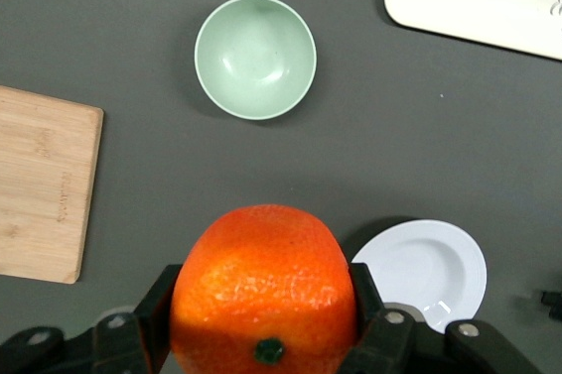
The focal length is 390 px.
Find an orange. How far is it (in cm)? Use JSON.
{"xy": [263, 310], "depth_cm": 11.3}
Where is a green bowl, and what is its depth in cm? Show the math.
Location: (254, 50)
Opposite edges: (211, 13), (298, 100)
Span in pixels = √((298 − 211)² + (100 − 13)²) = 123 px
True span ≈ 13.4 cm
Depth = focal length × true span / span in pixels = 390 × 13.4 / 123 = 42.5 cm
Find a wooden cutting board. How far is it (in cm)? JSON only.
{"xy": [34, 141], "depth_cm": 45.6}
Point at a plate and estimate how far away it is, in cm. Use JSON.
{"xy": [426, 265], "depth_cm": 57.2}
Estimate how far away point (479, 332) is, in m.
0.101
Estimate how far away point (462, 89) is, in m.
0.523
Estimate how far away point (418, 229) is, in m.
0.529
